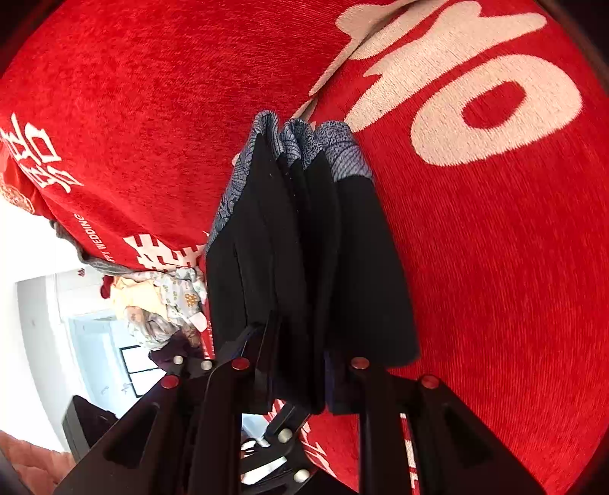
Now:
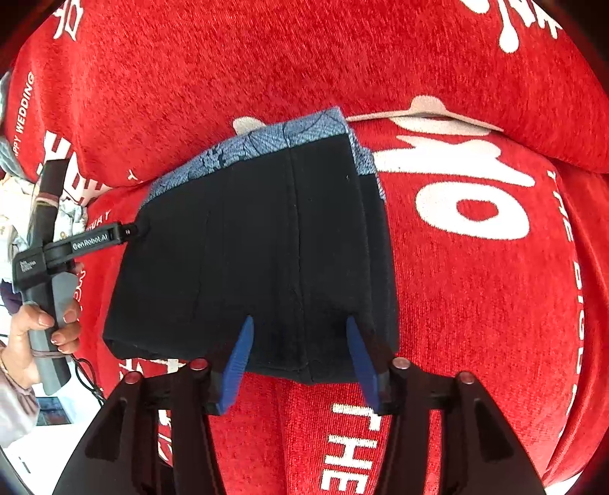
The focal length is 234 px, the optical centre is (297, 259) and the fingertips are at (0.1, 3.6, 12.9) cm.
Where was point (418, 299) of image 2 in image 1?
[449, 280]
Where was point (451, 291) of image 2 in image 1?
[493, 256]
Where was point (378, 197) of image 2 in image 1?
[333, 180]
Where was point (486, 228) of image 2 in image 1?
[518, 128]
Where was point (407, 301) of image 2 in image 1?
[437, 287]
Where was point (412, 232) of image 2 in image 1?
[421, 189]
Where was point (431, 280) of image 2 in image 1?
[460, 249]
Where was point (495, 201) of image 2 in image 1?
[512, 77]
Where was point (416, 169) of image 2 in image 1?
[398, 99]
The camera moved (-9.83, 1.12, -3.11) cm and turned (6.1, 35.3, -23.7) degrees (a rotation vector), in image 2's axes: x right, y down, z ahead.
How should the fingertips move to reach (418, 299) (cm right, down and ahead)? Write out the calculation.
Same point in image 1: (449, 280)
Lens distortion: noticeable, but triangulation still works here
Without the rotation = (449, 280) rotated by (-6.1, -35.3, 23.7) degrees = (270, 325)
Disparity in x = 270 − 418 = -148 px
Pixels from centre = 270 − 297 = -27 px
Depth = (focal length × move right − pixels from centre × move ahead) ÷ disparity = (234 × (-9.83) − (-27) × (-3.11)) ÷ (-148) = (-2300.22 − 83.97) ÷ (-148) = -2384.19 ÷ (-148) = 16.1 cm
Right of the camera ≈ 9.2 cm
Down from the camera ≈ 3.0 cm
From the fingertips = (right, down, depth) − fingertips = (9.2, 3.0, 16.1) − (0.1, 3.6, 12.9) = (9.1, -0.6, 3.2) cm
Would the fingertips close on that exact spot? no
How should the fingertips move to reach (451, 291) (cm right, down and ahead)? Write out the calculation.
Same point in image 1: (493, 256)
Lens distortion: noticeable, but triangulation still works here
Without the rotation = (493, 256) rotated by (-6.1, -35.3, 23.7) degrees = (305, 315)
Disparity in x = 305 − 451 = -146 px
Pixels from centre = 305 − 297 = 8 px
Depth = (focal length × move right − pixels from centre × move ahead) ÷ disparity = (234 × (-9.83) − 8 × (-3.11)) ÷ (-146) = (-2300.22 − (-24.88)) ÷ (-146) = -2275.34 ÷ (-146) = 15.6 cm
Right of the camera ≈ 12.3 cm
Down from the camera ≈ 2.5 cm
From the fingertips = (right, down, depth) − fingertips = (12.3, 2.5, 15.6) − (0.1, 3.6, 12.9) = (12.2, -1.1, 2.7) cm
Would the fingertips close on that exact spot? no
